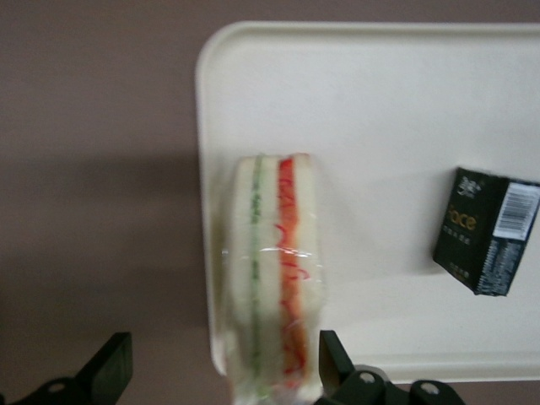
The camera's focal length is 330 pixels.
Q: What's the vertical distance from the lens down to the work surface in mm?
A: 234
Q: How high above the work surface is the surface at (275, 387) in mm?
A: 103
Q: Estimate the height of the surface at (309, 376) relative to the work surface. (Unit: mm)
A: 101
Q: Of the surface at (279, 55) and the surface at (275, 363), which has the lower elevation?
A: surface at (279, 55)
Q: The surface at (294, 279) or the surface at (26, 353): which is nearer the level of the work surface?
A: surface at (26, 353)
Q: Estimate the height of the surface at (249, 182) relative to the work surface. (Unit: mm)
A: 54
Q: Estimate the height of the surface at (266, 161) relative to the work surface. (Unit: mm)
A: 38
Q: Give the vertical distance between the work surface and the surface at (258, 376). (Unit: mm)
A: 102
